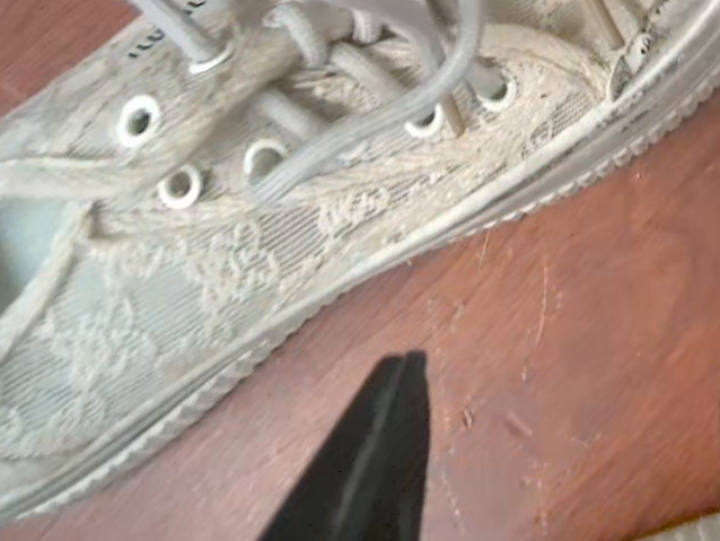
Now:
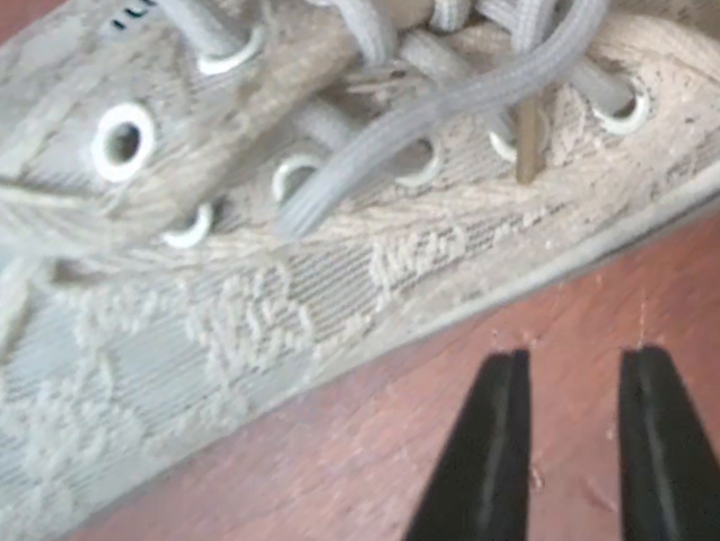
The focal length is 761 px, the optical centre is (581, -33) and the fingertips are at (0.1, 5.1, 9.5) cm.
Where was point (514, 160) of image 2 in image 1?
[421, 136]
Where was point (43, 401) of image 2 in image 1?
[82, 330]
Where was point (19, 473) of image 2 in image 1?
[65, 387]
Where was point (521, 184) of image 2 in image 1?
[427, 153]
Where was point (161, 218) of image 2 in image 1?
[165, 165]
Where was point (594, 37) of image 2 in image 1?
[474, 43]
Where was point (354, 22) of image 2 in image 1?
[296, 33]
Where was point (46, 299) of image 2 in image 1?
[85, 253]
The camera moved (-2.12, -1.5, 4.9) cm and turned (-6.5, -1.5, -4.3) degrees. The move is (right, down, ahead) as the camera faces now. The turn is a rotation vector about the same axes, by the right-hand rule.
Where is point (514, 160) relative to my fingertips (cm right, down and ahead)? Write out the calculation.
Match in image 1: (421, 136)
Lens distortion: small
With the camera's turn undone = (421, 136) rotated by (6.5, 1.5, 4.3) degrees = (436, 35)
Parallax in y = 35 − 160 = -125 px
Pixels from centre = 35 − (-33) = 68 px
Depth = (focal length × move down − pixels from centre × move ahead) / parallax = (761 × (-1.5) − 68 × 4.9) / (-125) = (-1141.5 − 333.2) / (-125) = -1474.7 / (-125) = 11.8 cm
Right of the camera ≈ -1.0 cm
Down from the camera ≈ 2.8 cm
From the fingertips = (right, down, depth) − fingertips = (-1.0, 2.8, 11.8) − (0.1, 5.1, 9.5) = (-1.1, -2.3, 2.3) cm
Would closing now pinch that exact spot? no
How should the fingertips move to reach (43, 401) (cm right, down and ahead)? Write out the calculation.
Match in image 1: (82, 330)
Lens distortion: small
With the camera's turn undone = (82, 330) rotated by (6.5, 1.5, 4.3) degrees = (109, 189)
Parallax in y = 189 − 401 = -212 px
Pixels from centre = 189 − (-33) = 222 px
Depth = (focal length × move down − pixels from centre × move ahead) / parallax = (761 × (-1.5) − 222 × 4.9) / (-212) = (-1141.5 − 1087.8) / (-212) = -2229.3 / (-212) = 10.5 cm
Right of the camera ≈ -7.4 cm
Down from the camera ≈ 5.6 cm
From the fingertips = (right, down, depth) − fingertips = (-7.4, 5.6, 10.5) − (0.1, 5.1, 9.5) = (-7.5, 0.5, 1.0) cm
Would closing now pinch that exact spot? no
